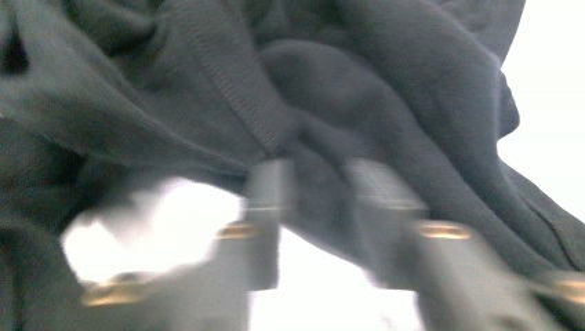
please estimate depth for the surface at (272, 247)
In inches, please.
2.9 inches.
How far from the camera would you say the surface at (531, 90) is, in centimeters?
14.4 centimeters.
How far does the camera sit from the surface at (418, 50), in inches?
4.2 inches.
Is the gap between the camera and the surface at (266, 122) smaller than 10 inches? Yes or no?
Yes.
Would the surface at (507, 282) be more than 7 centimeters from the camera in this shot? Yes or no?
No.
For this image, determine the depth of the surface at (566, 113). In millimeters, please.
139 millimeters.
